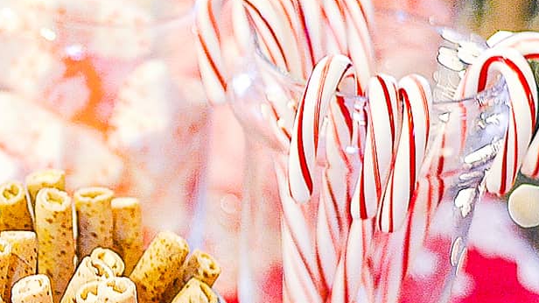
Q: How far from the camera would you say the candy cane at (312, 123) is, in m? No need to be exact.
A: I'd say 0.70 m.
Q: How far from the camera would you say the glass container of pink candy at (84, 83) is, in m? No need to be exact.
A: I'd say 0.85 m.
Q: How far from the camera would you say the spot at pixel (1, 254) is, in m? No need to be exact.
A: I'd say 0.65 m.
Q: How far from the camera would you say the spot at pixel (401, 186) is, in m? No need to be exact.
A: I'd say 0.70 m.
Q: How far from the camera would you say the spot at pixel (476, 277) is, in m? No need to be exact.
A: I'd say 0.99 m.
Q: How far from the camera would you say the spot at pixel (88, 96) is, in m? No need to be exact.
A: I'd say 0.85 m.
